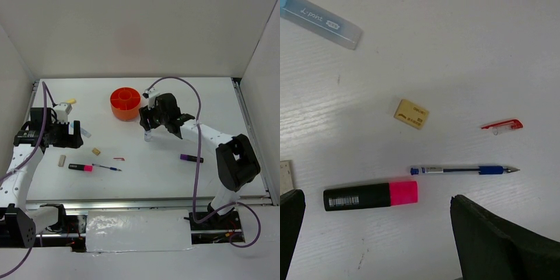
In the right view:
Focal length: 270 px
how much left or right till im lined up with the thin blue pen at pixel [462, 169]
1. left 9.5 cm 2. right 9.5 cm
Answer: 2. right 9.5 cm
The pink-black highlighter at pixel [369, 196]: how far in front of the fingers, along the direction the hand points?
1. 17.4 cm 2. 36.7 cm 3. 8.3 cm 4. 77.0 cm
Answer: 3. 8.3 cm
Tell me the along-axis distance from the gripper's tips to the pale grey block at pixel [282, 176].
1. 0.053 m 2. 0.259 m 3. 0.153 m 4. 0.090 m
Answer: 4. 0.090 m
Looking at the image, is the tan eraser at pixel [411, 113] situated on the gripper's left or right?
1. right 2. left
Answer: 1. right
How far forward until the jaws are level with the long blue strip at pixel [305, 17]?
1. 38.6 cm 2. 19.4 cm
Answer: 2. 19.4 cm
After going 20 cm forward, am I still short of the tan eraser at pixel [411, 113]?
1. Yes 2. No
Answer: 2. No
